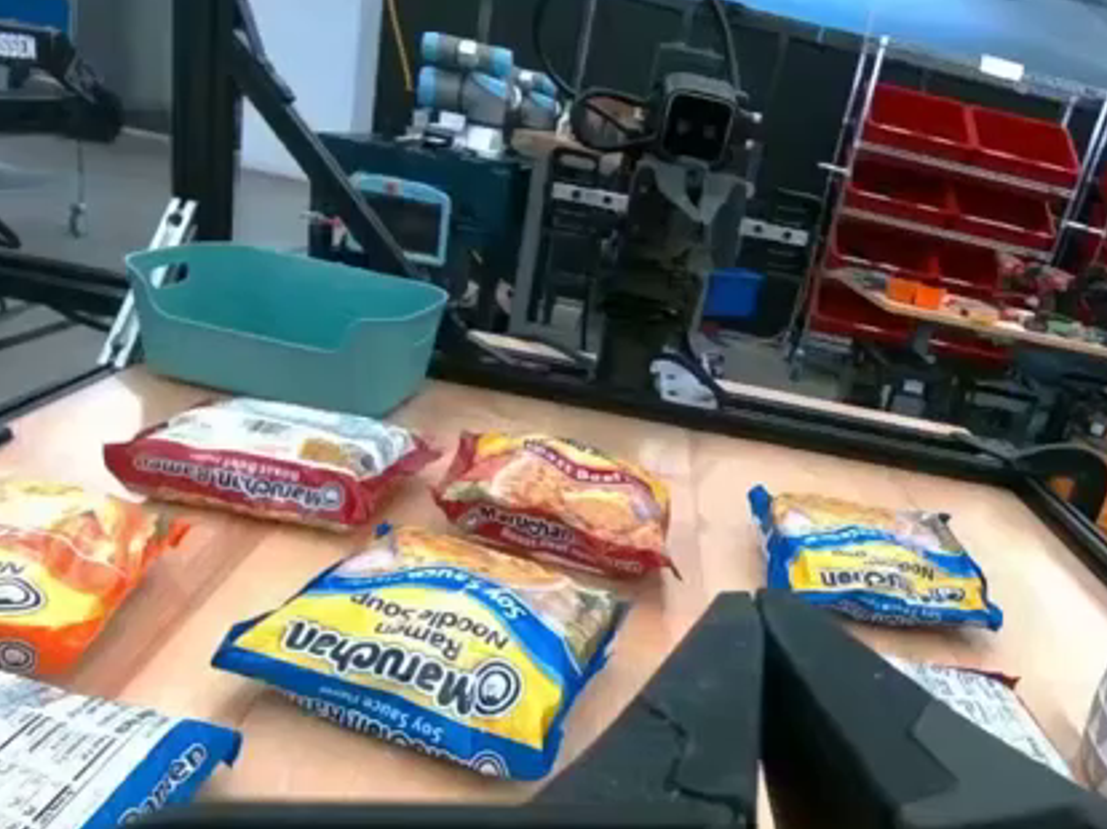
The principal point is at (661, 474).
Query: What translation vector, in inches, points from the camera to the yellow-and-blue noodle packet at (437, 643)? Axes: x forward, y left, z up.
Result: (13.1, 3.5, -2.6)
